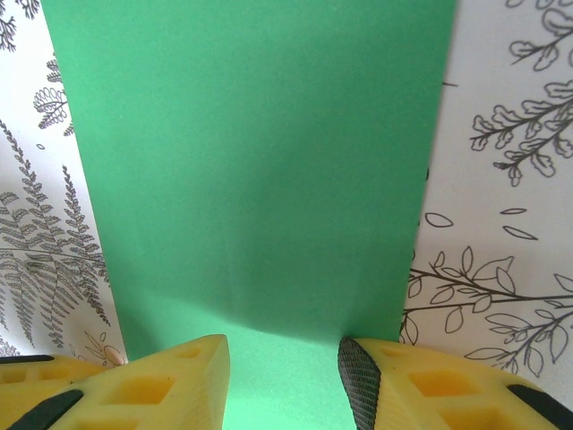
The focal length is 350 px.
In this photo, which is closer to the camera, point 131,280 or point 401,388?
point 401,388

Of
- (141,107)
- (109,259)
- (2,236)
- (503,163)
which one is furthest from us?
(2,236)

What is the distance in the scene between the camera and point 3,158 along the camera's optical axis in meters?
0.118

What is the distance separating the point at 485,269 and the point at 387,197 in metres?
0.024

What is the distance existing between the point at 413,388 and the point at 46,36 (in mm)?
119

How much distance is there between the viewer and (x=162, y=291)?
0.111 m

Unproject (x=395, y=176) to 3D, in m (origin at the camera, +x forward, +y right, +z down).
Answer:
(0.069, 0.021, -0.007)

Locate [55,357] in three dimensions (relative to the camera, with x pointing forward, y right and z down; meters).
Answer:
(0.143, -0.097, 0.059)

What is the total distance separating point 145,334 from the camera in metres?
0.124

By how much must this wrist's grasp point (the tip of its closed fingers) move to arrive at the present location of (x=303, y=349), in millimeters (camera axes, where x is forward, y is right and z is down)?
(3, 3, 1)

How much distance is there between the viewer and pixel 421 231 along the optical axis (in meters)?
0.071

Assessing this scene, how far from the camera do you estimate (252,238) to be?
89 mm

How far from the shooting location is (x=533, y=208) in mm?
62

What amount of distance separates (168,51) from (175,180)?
0.101ft

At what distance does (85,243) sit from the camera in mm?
117

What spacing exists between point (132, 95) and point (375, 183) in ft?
0.206

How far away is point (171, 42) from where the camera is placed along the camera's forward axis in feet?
0.251

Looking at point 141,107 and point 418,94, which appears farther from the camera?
point 141,107

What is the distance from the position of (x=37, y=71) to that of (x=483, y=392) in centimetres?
13.1

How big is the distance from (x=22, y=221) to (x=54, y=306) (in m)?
0.039

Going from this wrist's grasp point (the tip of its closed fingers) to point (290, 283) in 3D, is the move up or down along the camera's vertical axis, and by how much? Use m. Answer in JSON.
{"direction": "up", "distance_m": 0.018}

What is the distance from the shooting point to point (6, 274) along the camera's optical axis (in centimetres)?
14.8

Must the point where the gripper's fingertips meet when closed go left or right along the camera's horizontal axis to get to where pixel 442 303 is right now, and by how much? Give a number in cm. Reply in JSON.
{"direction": "right", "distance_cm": 3.2}

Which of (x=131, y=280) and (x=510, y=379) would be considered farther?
(x=131, y=280)

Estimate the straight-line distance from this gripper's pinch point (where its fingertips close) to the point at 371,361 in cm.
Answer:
2.5

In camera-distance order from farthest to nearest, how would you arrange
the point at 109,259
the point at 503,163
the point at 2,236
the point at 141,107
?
the point at 2,236
the point at 109,259
the point at 141,107
the point at 503,163

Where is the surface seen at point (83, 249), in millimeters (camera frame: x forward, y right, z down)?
(119, -71, 12)
